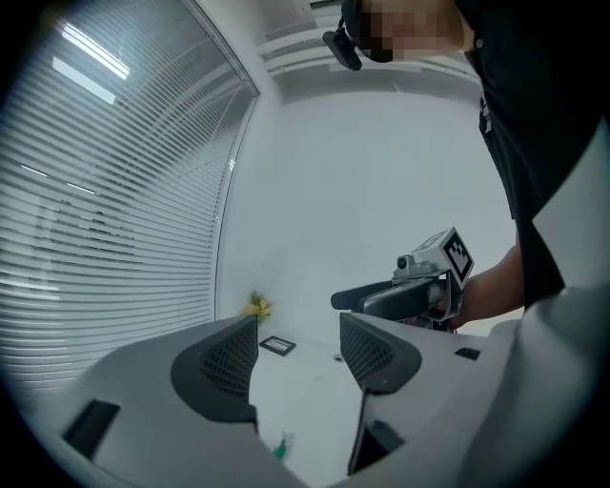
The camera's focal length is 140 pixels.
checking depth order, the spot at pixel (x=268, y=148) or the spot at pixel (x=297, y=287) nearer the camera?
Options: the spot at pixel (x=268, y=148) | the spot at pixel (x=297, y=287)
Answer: the spot at pixel (x=297, y=287)
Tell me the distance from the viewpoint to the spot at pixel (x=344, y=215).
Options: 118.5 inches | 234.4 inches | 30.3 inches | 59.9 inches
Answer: 30.3 inches
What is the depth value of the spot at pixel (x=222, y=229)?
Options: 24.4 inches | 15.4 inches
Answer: 24.4 inches
